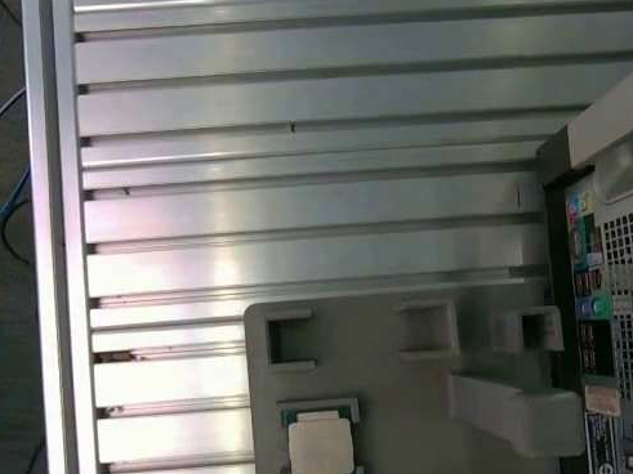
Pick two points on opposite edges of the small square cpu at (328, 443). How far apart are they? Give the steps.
Physical span ≈ 4.3 cm
Endpoints: (287, 446), (352, 442)
Apparent span = √((352 − 287)² + (446 − 442)²) = 65 px
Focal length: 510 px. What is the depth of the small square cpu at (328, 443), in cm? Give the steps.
Depth = focal length × physical span ÷ apparent span = 510 × 4.3 ÷ 65 = 33.7 cm
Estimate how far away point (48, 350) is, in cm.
35.9
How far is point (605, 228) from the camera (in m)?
0.316
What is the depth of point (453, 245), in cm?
37.3
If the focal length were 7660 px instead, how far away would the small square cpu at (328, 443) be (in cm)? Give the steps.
Depth = focal length × physical span ÷ apparent span = 7660 × 4.3 ÷ 65 = 506.7 cm
